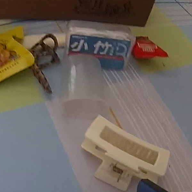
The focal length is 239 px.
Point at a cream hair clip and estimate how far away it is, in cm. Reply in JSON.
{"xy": [126, 154], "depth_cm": 21.2}
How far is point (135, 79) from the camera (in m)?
0.31
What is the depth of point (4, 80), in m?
0.28
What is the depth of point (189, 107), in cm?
30.0
